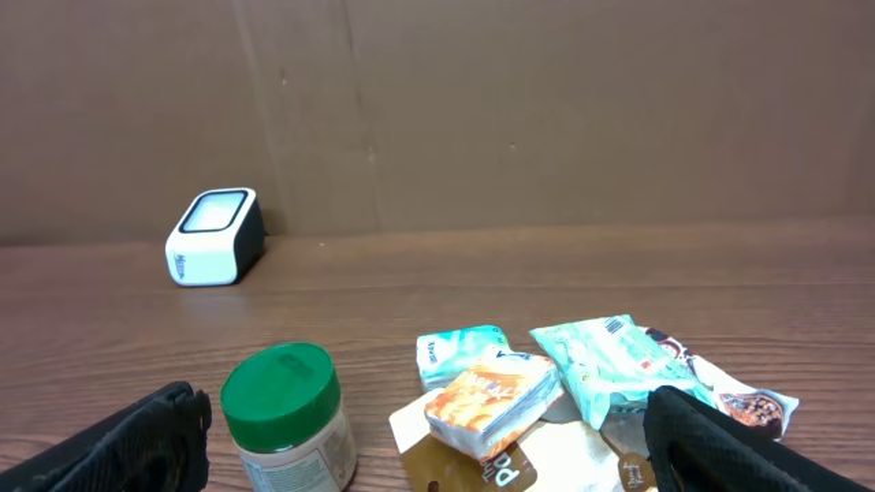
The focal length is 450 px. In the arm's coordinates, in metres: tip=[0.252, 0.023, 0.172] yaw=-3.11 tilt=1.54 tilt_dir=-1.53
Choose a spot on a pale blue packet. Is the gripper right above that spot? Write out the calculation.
Pale blue packet: at (451, 350)
Spot straight below the gripper: below the picture
Error right in the picture ~ -0.002 m
Error up in the picture ~ 0.211 m
Picture right, in the arm's axes = (cos(yaw), sin(yaw)) = (cos(-3.11), sin(-3.11)) = (-1.000, -0.032)
Picture up, in the arm's axes = (-sin(yaw), cos(yaw)) = (0.032, -1.000)
Move = error right * picture right + error up * picture up = -0.002 * (-1.000, -0.032) + 0.211 * (0.032, -1.000) = (0.009, -0.211) m
Goal = tip + move = (0.252, 0.023) + (0.009, -0.211) = (0.261, -0.188) m
Distance to move = sqrt(0.009**2 + (-0.211)**2) = 0.211 m
Lined up (within 0.02 m)? 0.211 >= 0.02, so no
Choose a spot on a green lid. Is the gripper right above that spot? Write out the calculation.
Green lid: at (280, 390)
Spot straight below the gripper: below the picture
Error right in the picture ~ -0.097 m
Error up in the picture ~ 0.117 m
Picture right, in the arm's axes = (cos(yaw), sin(yaw)) = (cos(-3.11), sin(-3.11)) = (-1.000, -0.032)
Picture up, in the arm's axes = (-sin(yaw), cos(yaw)) = (0.032, -1.000)
Move = error right * picture right + error up * picture up = -0.097 * (-1.000, -0.032) + 0.117 * (0.032, -1.000) = (0.101, -0.114) m
Goal = tip + move = (0.252, 0.023) + (0.101, -0.114) = (0.353, -0.091) m
Distance to move = sqrt(0.101**2 + (-0.114)**2) = 0.152 m
Lined up (within 0.02 m)? 0.152 >= 0.02, so no
